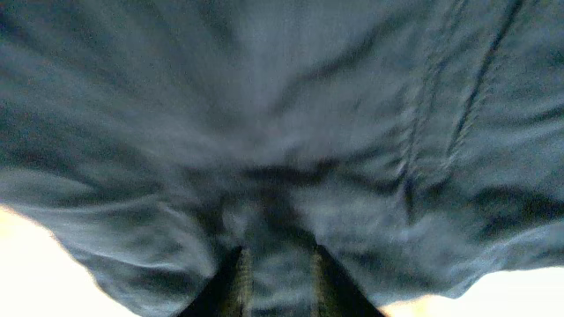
Q: Who is nearer to the camera, pixel (61, 260) or pixel (342, 282)?
A: pixel (61, 260) B: pixel (342, 282)
A: B
Q: Is pixel (59, 299) less than 460 millimetres out from the lens?
A: No B: Yes
A: B
Q: what is distance of pixel (524, 303) to the camera
A: 115 millimetres B: 193 millimetres C: 326 millimetres
A: B
